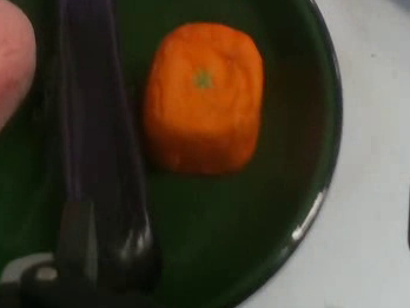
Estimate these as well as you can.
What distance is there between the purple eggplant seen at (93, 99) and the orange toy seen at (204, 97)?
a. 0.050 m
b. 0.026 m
a. 0.050 m
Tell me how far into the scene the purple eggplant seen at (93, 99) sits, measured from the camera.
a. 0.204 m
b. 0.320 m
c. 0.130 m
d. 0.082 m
b. 0.320 m
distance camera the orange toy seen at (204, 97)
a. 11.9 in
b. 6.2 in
a. 11.9 in
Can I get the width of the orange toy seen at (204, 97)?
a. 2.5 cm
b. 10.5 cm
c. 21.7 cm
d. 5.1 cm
d. 5.1 cm
